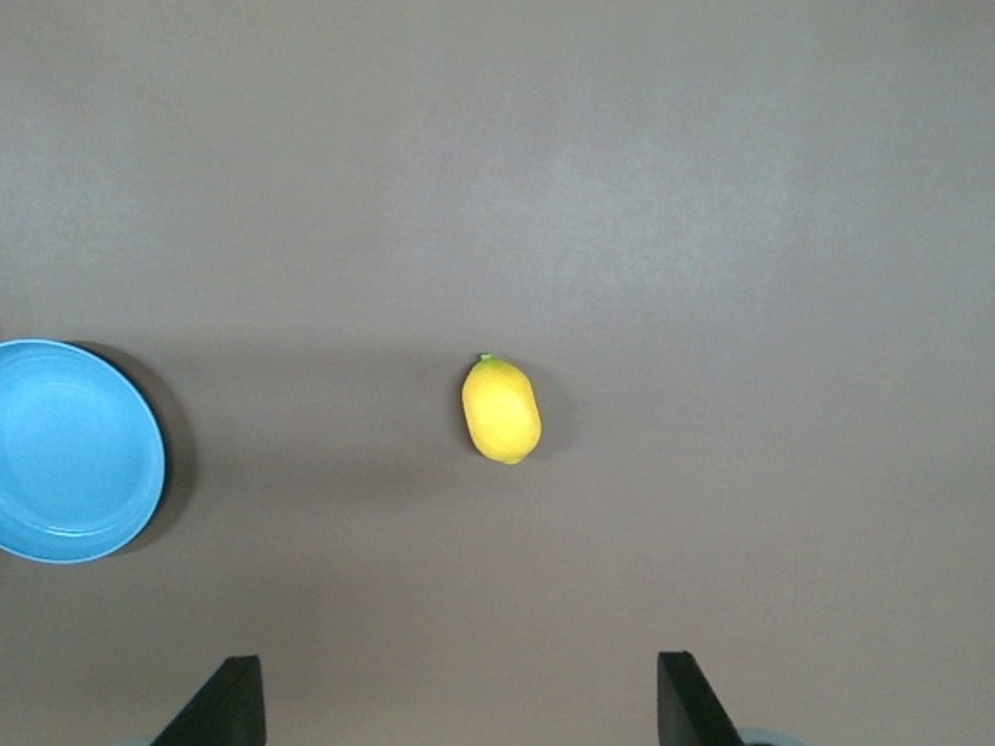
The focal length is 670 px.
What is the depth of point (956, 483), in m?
0.605
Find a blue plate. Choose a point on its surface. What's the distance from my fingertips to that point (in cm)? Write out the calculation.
Where the fingertips would meet: pixel (461, 662), depth ≈ 16.4 cm
Blue plate: pixel (57, 466), depth ≈ 58.6 cm
Forward = object depth − fingertip depth = 58.6 − 16.4 = 42.2 cm
Right of the fingertips ≈ -38.4 cm
Down from the fingertips ≈ -1.7 cm
Straight-line distance = √(forward² + right² + down²) = √(42.2² + (-38.4)² + (-1.7)²) = 57.1 cm
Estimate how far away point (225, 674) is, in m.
0.136
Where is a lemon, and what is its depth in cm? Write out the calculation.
Pixel: (499, 402)
Opposite edges: (487, 356), (514, 463)
Size in pixels = √((514 − 487)² + (463 − 356)²) = 110 px
Physical size ≈ 9.1 cm
Distance from the camera = focal length × physical size / size in pixels = 670 × 9.1 / 110 = 55.4 cm
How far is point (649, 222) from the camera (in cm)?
55.8
